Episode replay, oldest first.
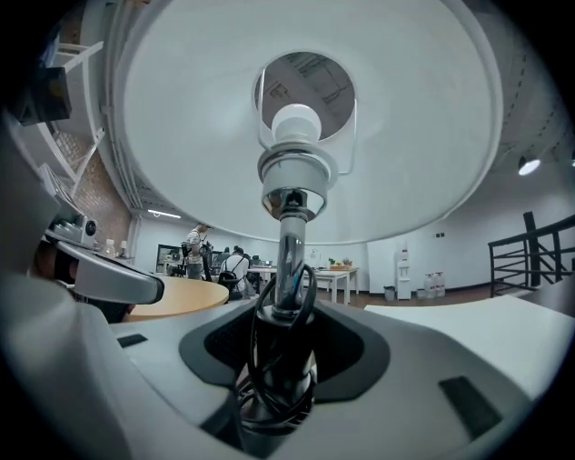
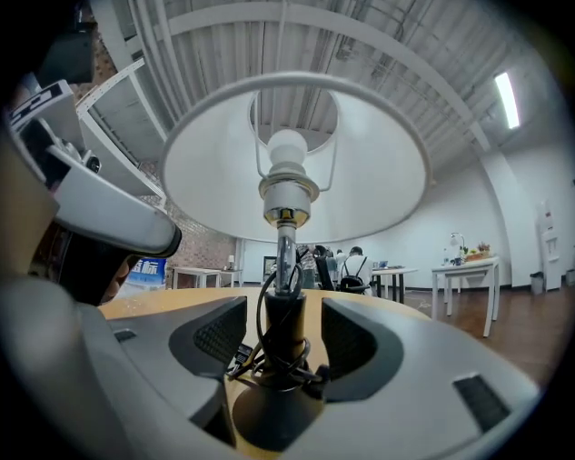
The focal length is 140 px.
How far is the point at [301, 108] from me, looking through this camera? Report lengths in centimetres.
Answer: 149cm.
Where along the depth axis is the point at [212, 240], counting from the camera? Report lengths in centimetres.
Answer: 325cm.
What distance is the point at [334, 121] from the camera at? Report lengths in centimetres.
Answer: 164cm.
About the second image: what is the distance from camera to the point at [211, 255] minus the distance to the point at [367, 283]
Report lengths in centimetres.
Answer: 187cm.
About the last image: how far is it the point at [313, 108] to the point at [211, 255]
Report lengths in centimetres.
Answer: 369cm.
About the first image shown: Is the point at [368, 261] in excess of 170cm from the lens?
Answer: Yes.
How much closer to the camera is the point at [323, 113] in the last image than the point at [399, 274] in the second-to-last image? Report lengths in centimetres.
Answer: 79cm.
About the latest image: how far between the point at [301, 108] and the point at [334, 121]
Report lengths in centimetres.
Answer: 54cm.
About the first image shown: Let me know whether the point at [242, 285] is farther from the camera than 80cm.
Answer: Yes.
